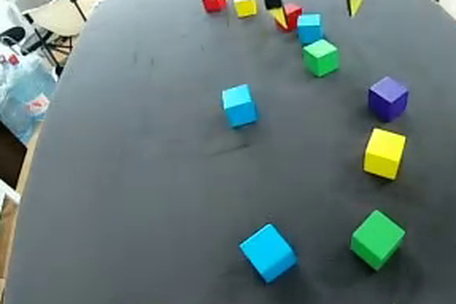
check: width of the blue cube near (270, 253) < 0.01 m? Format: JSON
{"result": false}

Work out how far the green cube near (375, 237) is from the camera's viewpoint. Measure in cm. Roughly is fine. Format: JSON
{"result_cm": 24}

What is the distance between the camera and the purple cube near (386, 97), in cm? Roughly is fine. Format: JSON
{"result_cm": 31}

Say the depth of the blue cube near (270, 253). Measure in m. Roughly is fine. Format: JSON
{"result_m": 0.25}

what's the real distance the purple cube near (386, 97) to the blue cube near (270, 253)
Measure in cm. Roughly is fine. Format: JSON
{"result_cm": 19}

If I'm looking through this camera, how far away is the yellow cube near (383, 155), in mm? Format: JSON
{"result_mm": 277}

